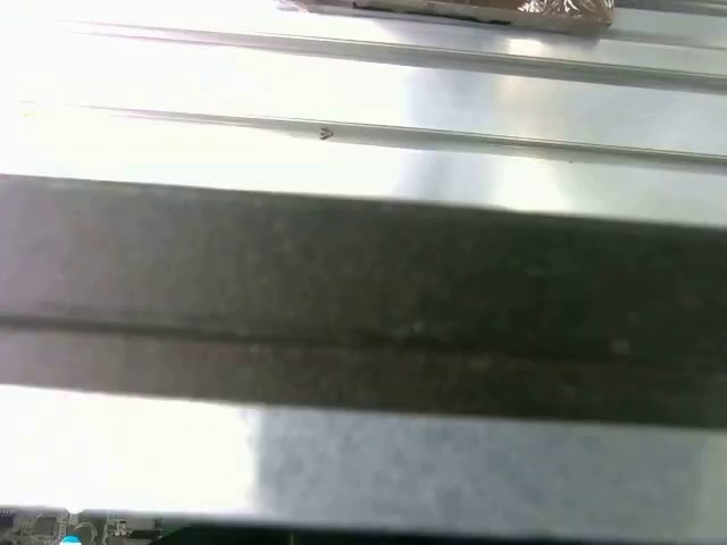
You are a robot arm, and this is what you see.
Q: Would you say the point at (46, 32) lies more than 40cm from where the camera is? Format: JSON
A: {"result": false}
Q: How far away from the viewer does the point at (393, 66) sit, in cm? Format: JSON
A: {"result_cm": 21.0}
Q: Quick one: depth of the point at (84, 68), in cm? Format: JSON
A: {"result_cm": 20.4}
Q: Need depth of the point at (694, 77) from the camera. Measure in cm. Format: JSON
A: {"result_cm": 21.6}
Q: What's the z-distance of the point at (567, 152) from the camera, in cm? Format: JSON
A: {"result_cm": 21.3}
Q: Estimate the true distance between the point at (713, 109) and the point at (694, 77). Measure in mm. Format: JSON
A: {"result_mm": 18}
